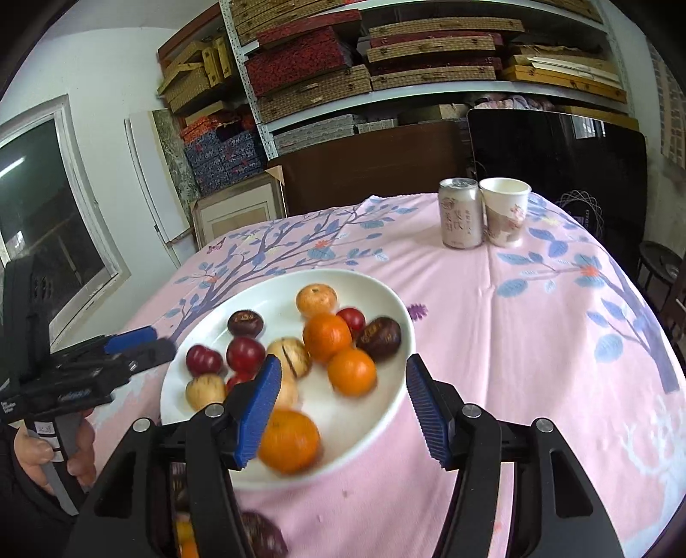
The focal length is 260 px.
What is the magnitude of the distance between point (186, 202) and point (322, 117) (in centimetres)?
96.1

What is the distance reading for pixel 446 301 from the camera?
269mm

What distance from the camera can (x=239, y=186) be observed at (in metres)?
1.20

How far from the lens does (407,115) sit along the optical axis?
98.1 cm

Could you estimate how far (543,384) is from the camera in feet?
0.49

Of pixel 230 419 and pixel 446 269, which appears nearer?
pixel 230 419

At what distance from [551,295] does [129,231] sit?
161.1cm

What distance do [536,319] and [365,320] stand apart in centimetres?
16.9

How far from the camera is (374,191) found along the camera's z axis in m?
1.10

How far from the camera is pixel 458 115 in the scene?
2.896 feet

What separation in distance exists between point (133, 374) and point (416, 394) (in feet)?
0.57

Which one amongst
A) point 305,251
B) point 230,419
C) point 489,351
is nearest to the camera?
point 230,419

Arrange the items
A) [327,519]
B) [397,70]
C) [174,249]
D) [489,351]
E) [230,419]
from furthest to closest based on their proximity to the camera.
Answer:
[174,249], [397,70], [489,351], [327,519], [230,419]

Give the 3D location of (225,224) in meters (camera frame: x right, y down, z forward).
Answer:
(-0.650, -0.369, 1.300)

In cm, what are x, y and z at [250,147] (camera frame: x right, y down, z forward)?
(-50.2, -77.2, 119.1)

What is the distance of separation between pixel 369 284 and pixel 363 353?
3.78 inches

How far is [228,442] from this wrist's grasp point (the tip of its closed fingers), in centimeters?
7.4

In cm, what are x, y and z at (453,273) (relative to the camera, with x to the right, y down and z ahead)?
(13.3, -2.3, 30.4)

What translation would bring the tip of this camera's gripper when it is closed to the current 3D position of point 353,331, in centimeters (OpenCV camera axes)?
(0.7, -0.2, 10.6)

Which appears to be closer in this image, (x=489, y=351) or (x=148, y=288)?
(x=489, y=351)

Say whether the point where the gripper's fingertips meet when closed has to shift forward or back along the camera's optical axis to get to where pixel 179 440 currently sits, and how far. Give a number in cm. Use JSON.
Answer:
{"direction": "back", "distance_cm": 6.6}

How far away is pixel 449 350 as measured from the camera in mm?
217

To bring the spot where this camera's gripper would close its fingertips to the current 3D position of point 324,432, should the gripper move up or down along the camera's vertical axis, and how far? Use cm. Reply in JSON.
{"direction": "down", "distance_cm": 6.9}

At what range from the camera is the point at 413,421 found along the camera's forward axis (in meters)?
0.17

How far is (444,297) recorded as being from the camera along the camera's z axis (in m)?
0.28

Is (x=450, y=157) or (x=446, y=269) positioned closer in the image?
(x=446, y=269)
